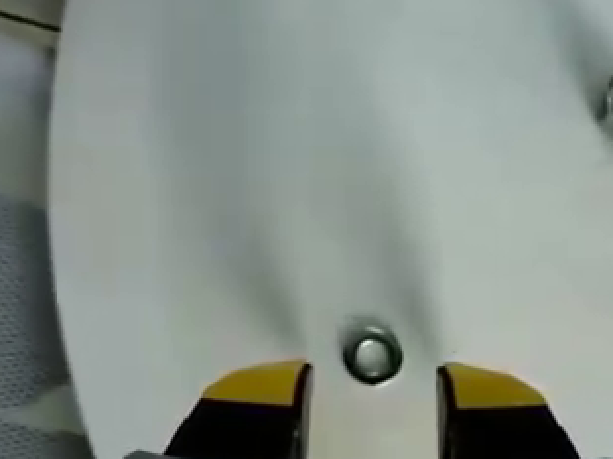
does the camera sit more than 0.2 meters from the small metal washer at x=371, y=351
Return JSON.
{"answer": false}
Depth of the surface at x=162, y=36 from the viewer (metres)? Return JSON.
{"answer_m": 0.169}
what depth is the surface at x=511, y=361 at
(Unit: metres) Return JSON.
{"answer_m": 0.122}
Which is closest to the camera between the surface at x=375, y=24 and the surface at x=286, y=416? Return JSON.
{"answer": "surface at x=286, y=416"}
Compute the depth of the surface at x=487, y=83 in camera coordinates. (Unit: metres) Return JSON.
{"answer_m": 0.141}
